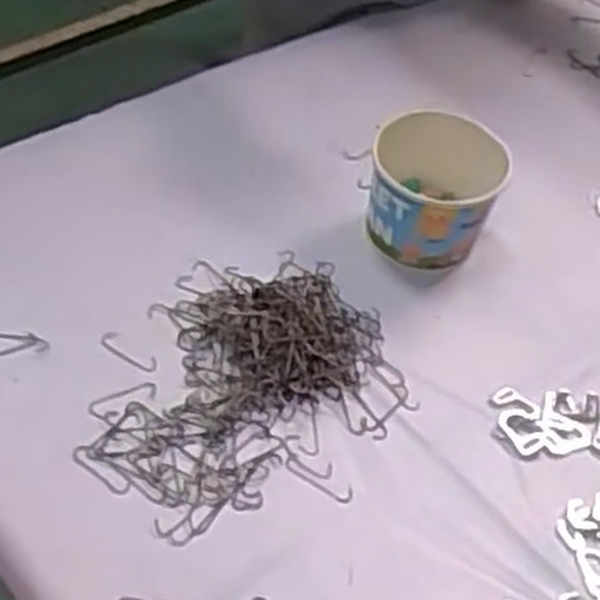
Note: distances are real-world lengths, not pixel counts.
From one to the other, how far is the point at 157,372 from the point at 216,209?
161mm

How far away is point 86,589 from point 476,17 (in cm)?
64.2

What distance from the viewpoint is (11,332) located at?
0.601 meters

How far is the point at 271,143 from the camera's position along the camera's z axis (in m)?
0.758

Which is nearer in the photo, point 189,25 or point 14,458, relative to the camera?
point 14,458

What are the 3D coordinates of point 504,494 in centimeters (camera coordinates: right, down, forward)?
(12.1, 11.6, 56.1)

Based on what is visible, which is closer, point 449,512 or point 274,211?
point 449,512

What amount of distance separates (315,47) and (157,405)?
0.408m

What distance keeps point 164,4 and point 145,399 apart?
1.157 m

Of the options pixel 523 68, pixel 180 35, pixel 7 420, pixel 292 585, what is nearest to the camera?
pixel 292 585

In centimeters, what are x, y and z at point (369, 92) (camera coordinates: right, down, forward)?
(5.7, -17.1, 79.7)

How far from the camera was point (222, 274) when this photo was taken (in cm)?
64.8

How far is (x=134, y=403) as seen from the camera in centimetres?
57.5

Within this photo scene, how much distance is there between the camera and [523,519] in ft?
1.808

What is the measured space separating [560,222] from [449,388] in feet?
0.644

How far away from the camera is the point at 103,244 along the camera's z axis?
2.204 ft

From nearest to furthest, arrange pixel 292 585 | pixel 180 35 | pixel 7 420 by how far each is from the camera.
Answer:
pixel 292 585, pixel 7 420, pixel 180 35

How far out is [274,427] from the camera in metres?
0.574

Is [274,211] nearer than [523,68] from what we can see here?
Yes

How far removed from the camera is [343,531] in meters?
0.533

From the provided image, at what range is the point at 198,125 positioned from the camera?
2.553ft

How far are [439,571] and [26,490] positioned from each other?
23.5 cm

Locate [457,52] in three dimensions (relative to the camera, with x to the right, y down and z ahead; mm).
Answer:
(139, -217, 853)
